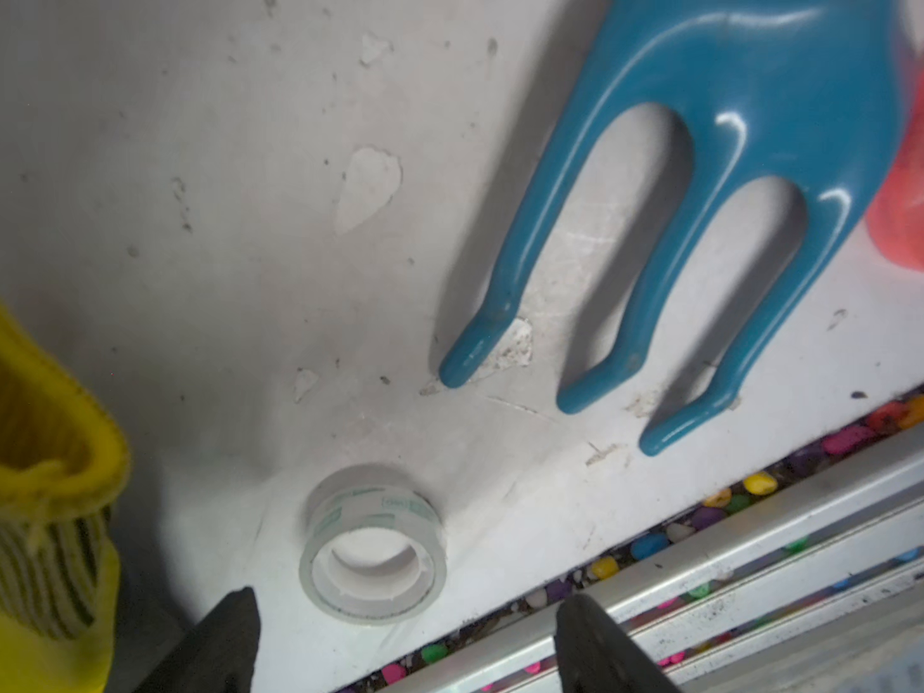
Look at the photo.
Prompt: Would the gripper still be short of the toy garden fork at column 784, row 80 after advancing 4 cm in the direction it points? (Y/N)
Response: N.

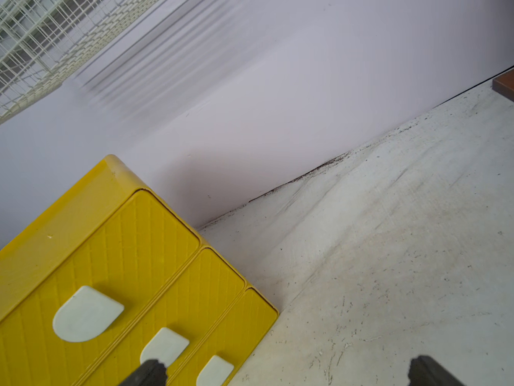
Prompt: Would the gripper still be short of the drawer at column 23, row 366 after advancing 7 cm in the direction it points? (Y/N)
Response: N.

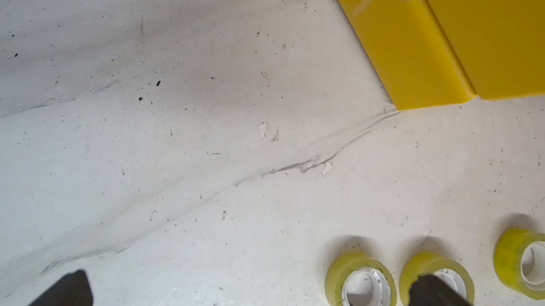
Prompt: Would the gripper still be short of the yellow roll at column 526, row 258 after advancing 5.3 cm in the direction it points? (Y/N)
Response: Y.

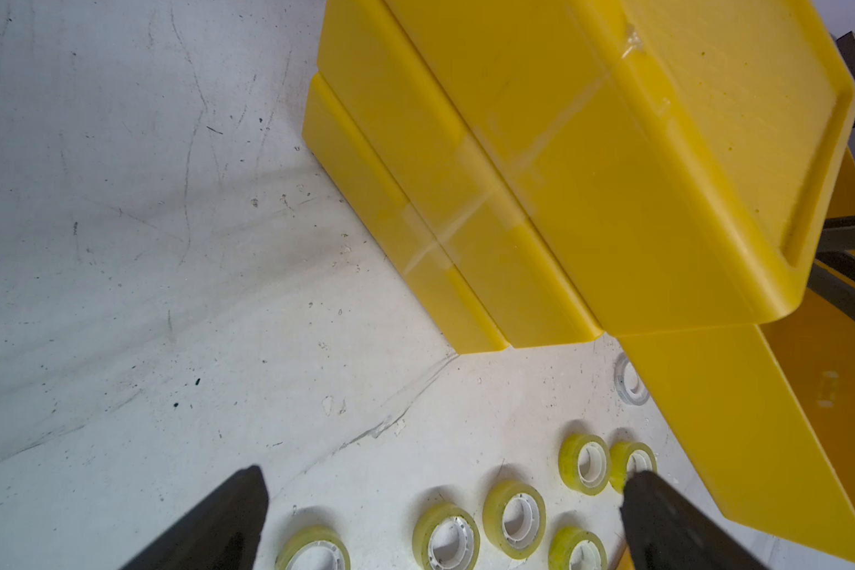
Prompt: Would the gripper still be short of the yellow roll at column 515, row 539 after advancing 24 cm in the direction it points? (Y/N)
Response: N.

